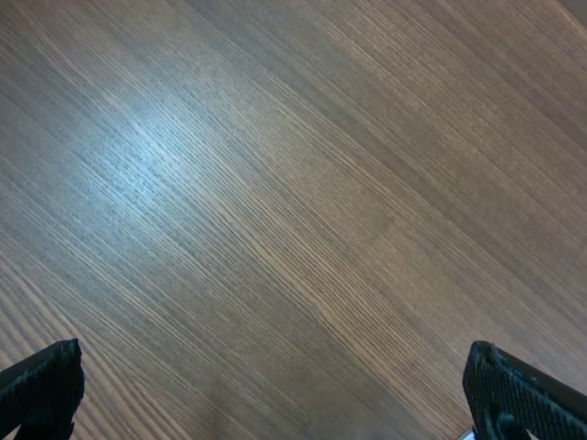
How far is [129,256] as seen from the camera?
0.282 meters

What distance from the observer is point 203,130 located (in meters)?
0.308

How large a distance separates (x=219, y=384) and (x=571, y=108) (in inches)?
15.56

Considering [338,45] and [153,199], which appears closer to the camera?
[153,199]

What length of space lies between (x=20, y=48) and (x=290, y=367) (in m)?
0.315

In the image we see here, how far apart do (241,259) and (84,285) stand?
11.2cm

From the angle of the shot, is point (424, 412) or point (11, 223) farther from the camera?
point (424, 412)

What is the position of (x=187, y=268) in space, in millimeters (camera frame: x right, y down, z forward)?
(-78, 35, 289)

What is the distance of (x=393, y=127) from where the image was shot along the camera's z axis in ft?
1.114

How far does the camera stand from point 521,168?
35.8 centimetres

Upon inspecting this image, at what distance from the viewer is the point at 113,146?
292 millimetres

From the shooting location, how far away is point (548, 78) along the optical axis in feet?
1.242

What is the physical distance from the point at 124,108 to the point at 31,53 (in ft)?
0.266

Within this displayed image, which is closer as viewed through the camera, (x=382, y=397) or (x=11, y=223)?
(x=11, y=223)

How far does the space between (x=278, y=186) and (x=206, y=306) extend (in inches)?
4.17

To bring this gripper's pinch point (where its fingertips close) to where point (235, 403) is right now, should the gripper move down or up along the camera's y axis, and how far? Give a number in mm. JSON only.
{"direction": "down", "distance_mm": 97}

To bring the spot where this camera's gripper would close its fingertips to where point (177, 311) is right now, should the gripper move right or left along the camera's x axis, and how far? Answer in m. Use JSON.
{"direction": "left", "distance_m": 0.078}

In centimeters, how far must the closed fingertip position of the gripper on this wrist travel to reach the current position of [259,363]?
20.7

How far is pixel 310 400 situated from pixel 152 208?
18.3 cm

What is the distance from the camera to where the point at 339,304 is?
0.306m

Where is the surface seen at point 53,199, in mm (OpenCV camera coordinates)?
(-173, -15, 278)

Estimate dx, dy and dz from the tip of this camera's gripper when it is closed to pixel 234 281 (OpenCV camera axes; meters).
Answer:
(-0.039, 0.012, 0.199)

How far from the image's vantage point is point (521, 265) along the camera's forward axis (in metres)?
0.342

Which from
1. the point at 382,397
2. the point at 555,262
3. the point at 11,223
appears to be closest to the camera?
the point at 11,223

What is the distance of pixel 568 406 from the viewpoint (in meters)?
0.065

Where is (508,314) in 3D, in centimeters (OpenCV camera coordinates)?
(17.6, 7.8, 33.2)

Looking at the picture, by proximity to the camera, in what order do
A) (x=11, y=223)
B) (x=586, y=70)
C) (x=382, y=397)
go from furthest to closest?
(x=586, y=70), (x=382, y=397), (x=11, y=223)
